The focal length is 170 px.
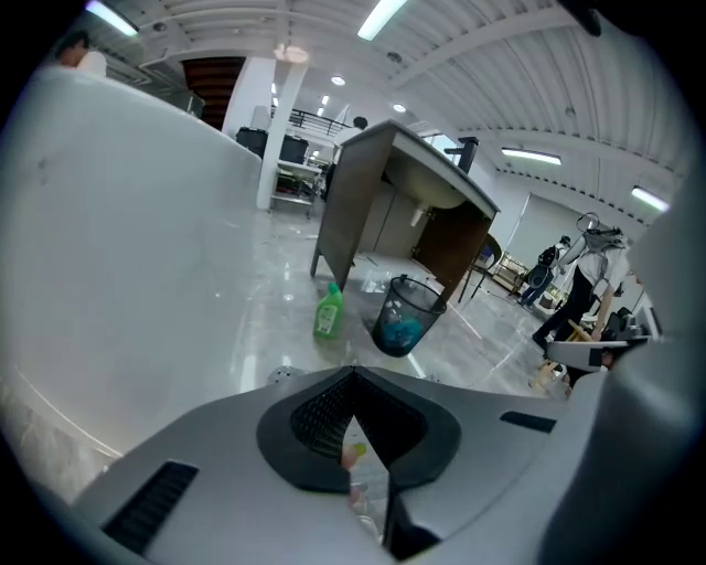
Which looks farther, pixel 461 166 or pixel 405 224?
pixel 405 224

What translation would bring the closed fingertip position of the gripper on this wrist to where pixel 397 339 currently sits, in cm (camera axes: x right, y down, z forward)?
(17.3, 16.1, 50.6)

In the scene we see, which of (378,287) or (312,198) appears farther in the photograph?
(312,198)

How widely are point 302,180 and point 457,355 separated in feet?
9.91

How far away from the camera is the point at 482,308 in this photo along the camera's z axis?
1459 mm

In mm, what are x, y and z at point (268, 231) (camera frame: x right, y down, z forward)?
(-823, -531, 1522)

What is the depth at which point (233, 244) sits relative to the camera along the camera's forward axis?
38.2cm

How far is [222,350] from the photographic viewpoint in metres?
0.33

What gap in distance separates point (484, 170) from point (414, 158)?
5086 mm

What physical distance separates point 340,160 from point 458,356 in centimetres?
114.5

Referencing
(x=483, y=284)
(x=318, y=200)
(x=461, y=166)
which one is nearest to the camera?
(x=461, y=166)

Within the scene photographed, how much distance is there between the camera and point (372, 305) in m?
0.93

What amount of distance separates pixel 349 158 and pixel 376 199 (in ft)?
1.13

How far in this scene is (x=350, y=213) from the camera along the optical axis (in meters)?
0.56

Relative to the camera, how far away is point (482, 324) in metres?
1.13

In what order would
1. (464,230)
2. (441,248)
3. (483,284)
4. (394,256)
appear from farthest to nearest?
1. (483,284)
2. (394,256)
3. (441,248)
4. (464,230)

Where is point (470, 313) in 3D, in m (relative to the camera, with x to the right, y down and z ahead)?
(1.025, 0.255, 1.242)

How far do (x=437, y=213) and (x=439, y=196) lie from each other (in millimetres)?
462

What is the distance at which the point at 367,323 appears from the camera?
2.547 feet

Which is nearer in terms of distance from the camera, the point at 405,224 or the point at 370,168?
the point at 370,168

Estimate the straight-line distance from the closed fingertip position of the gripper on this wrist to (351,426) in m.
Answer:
0.42

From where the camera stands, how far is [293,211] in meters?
2.74

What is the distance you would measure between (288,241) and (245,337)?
1.11 metres

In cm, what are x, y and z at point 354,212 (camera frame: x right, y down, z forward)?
(1.2, -24.1, 53.1)

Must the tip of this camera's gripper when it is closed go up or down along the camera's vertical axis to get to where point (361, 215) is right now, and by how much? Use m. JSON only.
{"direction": "up", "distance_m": 0.267}

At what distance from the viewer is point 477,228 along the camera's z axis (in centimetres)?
79.1

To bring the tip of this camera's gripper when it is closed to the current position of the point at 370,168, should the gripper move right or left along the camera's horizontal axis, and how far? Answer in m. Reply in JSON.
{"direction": "right", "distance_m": 0.051}
